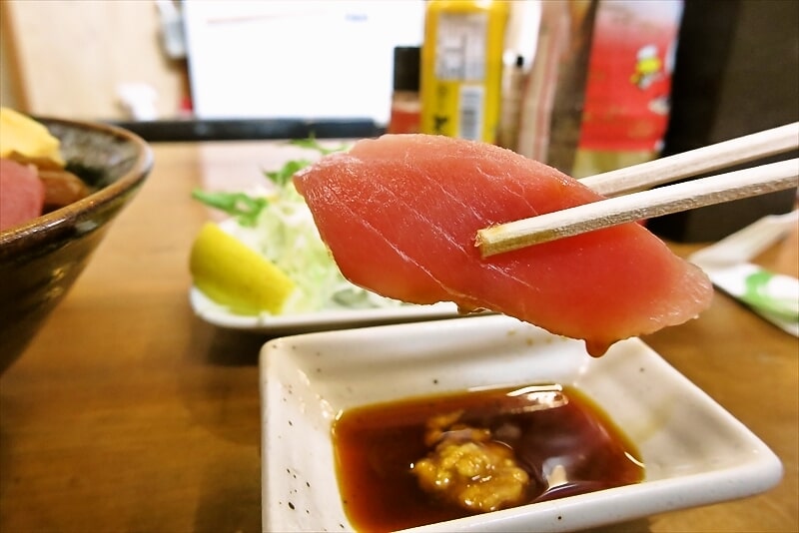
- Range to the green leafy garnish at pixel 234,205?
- Roughly 550 millimetres.
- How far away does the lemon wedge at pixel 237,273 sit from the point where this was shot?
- Estimated at 450 millimetres.
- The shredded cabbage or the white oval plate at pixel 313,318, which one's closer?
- The white oval plate is closest.
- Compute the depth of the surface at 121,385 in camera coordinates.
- Close to 406 millimetres.
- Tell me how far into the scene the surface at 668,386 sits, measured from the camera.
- I'd estimate 375 millimetres.
